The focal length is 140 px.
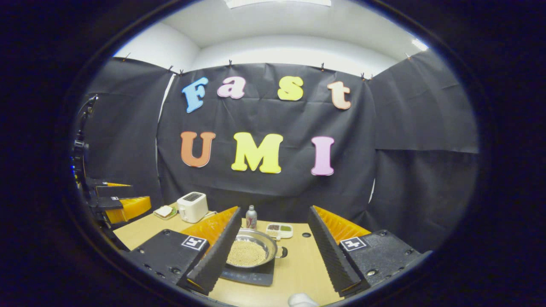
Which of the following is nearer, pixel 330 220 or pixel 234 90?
pixel 330 220

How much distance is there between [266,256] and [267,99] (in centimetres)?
114.0

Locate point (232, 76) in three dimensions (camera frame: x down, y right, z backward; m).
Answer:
(-0.849, -0.394, -1.038)

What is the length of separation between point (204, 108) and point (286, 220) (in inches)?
48.39

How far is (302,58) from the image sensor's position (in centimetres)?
103.1

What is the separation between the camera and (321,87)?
3.227 feet

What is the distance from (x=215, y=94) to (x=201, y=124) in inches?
13.33

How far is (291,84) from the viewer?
1014mm

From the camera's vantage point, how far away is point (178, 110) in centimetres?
101.8

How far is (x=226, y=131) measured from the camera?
995 mm

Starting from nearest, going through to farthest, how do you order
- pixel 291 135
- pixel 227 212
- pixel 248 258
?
pixel 227 212
pixel 248 258
pixel 291 135

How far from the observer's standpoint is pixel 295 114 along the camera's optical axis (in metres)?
0.99

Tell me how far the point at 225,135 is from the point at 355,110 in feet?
3.39

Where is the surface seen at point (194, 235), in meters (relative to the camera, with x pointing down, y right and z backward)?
(0.069, -0.061, -0.075)

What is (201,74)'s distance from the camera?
1.05 meters

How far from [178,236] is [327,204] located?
1005mm

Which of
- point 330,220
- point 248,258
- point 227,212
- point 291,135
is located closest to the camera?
point 330,220

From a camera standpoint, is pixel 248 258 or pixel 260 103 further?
pixel 260 103

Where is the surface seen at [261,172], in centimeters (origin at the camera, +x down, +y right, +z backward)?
(12.6, -8.9, -95.8)

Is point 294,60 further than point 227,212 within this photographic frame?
Yes

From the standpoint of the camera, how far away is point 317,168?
2.983 ft

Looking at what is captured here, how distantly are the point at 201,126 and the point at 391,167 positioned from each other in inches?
57.99

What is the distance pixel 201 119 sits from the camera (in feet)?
3.31
